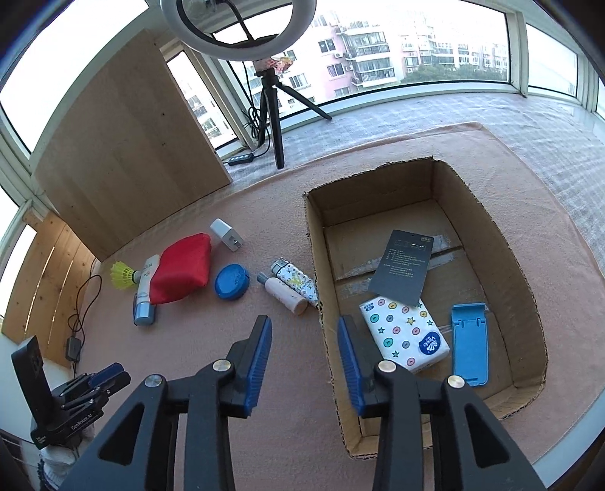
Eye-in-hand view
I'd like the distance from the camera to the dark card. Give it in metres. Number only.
0.214

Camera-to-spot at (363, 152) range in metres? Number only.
0.358

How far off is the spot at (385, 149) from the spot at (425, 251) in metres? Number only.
0.220

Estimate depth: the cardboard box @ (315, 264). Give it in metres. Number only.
0.202

